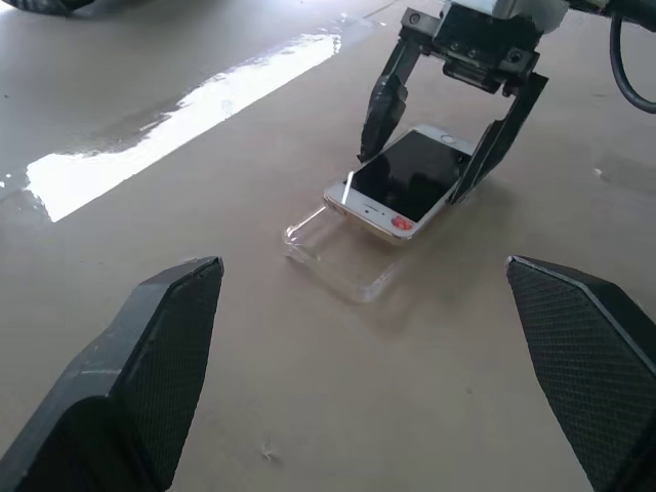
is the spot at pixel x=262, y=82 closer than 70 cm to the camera Yes.
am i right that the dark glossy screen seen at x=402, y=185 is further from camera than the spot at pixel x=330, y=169 No.
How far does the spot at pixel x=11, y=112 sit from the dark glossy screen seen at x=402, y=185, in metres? Estimated: 0.283 m.
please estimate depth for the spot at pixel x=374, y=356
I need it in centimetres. Roughly 17.9 cm from the viewpoint.
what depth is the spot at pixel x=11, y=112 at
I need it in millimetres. Depth: 287 mm.
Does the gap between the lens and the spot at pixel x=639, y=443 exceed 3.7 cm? Yes.
